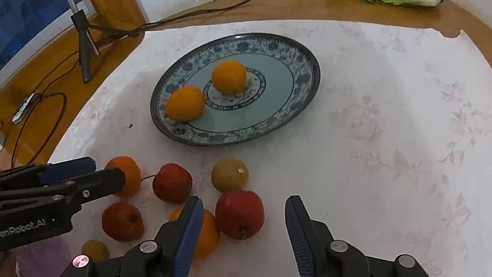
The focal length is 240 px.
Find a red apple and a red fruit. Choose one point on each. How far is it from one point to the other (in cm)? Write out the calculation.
Red apple: at (171, 185), depth ≈ 16.0 cm
Red fruit: at (239, 209), depth ≈ 13.8 cm
Difference across the image ≈ 5.0 cm
Depth difference = 16.0 - 13.8 = 2.2 cm
Straight-line distance = sqrt(difference across the image^2 + depth difference^2) = sqrt(5.0^2 + 2.2^2) = 5.5 cm
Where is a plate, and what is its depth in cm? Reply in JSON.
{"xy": [282, 68], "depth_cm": 24.4}
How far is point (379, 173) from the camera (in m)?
0.16
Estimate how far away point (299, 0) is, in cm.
38.6
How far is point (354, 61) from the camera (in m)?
0.24
